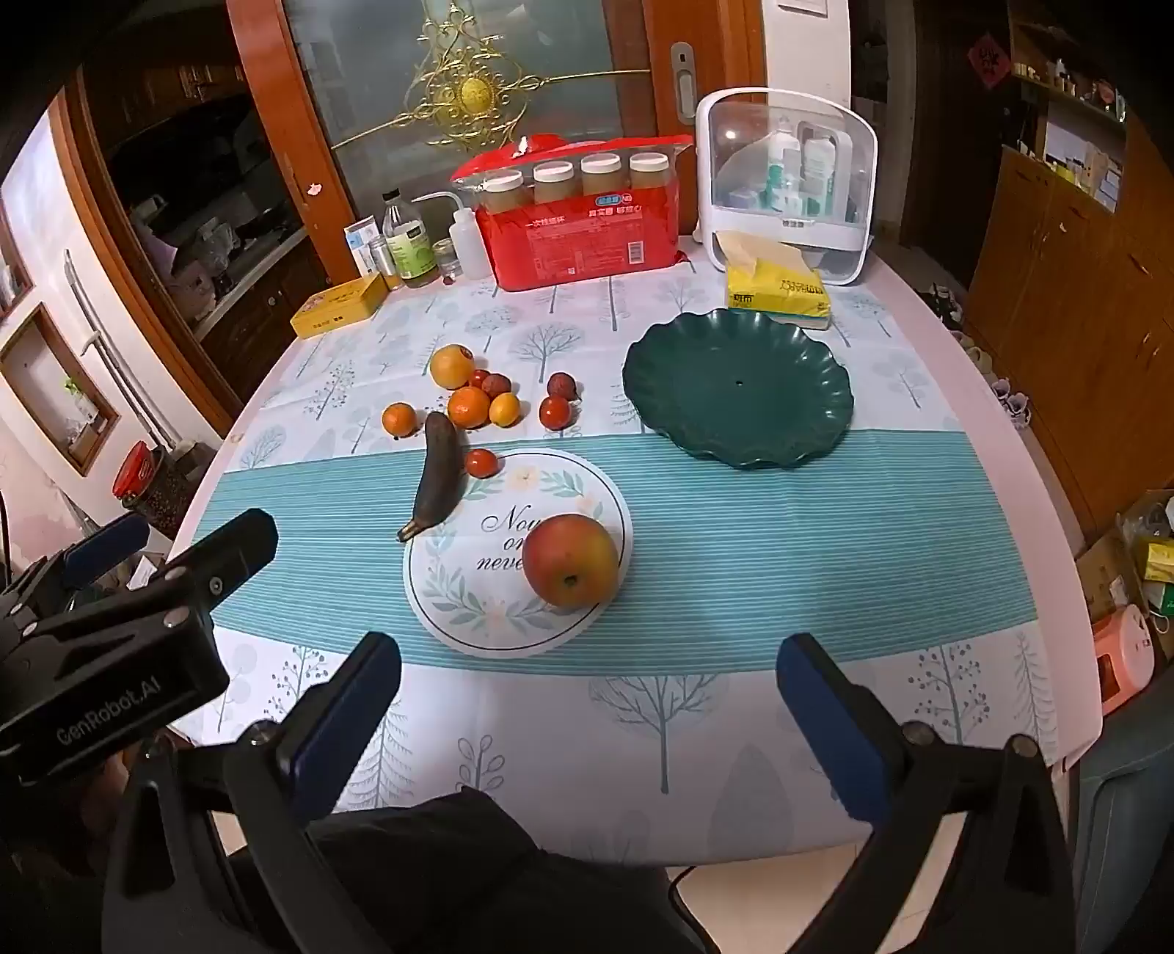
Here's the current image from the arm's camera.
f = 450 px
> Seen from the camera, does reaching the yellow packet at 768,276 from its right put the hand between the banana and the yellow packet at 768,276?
no
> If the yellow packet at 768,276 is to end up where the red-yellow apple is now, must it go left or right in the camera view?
left
